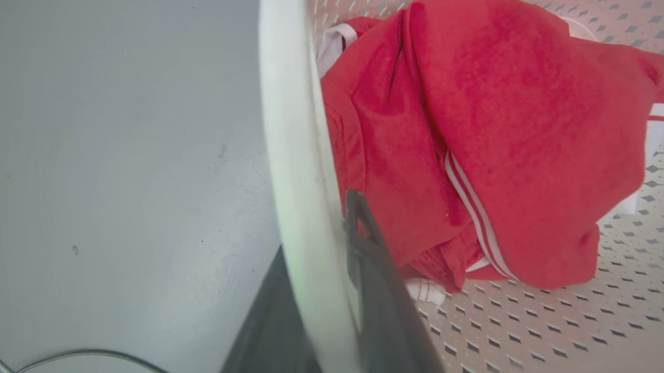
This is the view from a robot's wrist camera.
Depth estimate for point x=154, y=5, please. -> I'd say 43.2 cm.
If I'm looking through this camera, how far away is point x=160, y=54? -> Approximately 42.5 cm.
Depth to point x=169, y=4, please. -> It's 43.4 cm away.
